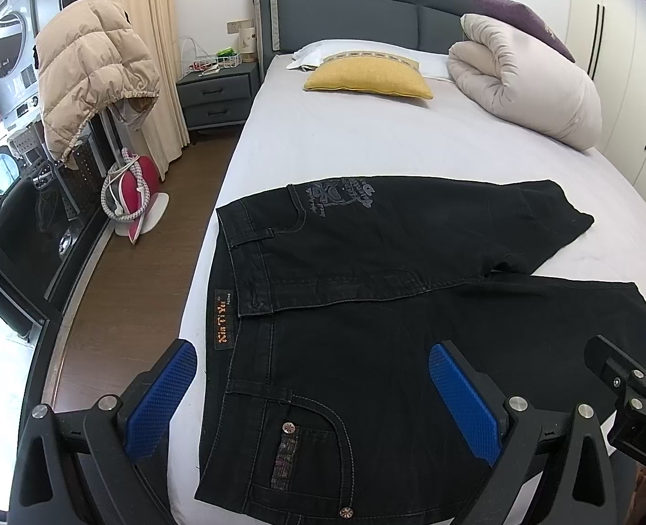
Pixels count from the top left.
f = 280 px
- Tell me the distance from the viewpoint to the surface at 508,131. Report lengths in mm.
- Roughly 801 millimeters
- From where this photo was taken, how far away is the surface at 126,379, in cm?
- Roughly 83.3 centimeters
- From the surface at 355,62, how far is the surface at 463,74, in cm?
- Roughly 65.5 centimeters
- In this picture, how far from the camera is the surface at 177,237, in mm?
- Roughly 1254 millimeters
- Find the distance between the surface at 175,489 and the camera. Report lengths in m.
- Roughly 0.185 meters
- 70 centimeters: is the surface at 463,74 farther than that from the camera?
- Yep
